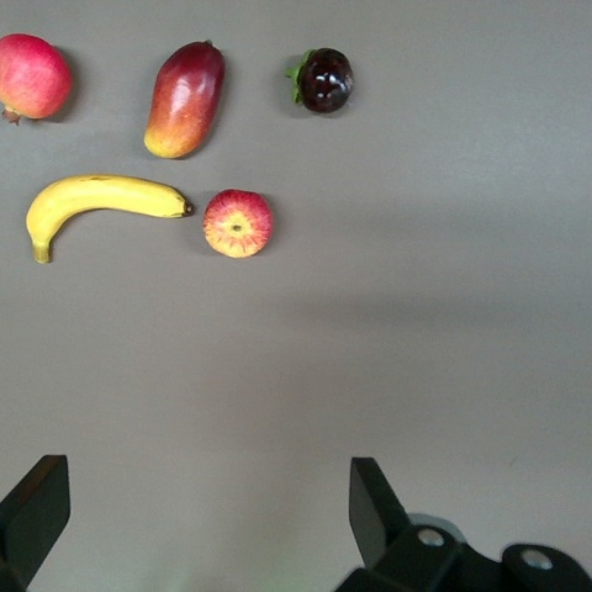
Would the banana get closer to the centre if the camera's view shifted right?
no

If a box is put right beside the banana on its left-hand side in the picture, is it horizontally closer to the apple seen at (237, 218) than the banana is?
no

